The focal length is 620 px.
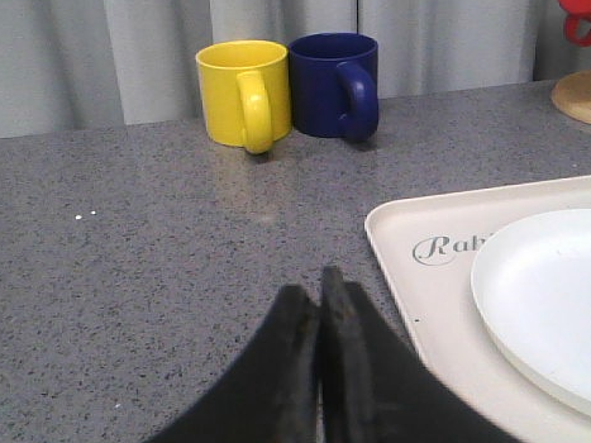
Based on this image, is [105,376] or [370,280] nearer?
[105,376]

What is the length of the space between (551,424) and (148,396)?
207 millimetres

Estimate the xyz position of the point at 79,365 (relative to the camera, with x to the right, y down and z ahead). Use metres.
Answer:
(-0.124, 0.082, 0.369)

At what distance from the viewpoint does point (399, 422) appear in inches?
2.88

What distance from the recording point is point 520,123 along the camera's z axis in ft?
1.978

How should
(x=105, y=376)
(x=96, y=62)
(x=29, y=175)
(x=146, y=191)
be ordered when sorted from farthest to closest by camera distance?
(x=96, y=62) > (x=29, y=175) > (x=146, y=191) > (x=105, y=376)

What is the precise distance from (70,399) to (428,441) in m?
0.317

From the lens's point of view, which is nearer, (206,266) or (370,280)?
(370,280)

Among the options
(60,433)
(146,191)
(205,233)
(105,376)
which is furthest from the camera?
(146,191)

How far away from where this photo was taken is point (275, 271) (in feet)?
1.409

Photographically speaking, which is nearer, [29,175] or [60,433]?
[60,433]

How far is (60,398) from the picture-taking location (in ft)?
1.143

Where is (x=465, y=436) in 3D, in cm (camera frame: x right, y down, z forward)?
(1.9, 2.4, 7.0)

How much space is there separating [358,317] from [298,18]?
23.18 inches

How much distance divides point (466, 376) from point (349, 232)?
0.155m

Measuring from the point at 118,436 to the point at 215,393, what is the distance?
0.269m

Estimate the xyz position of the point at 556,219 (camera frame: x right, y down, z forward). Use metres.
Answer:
(0.180, -0.001, 0.425)

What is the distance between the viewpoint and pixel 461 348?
0.356 m

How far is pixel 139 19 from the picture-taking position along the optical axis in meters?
0.613

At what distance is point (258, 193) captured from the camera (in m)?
0.524

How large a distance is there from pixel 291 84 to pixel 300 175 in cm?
10.9

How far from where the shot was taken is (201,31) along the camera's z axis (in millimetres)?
645

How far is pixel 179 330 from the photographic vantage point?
0.386 m
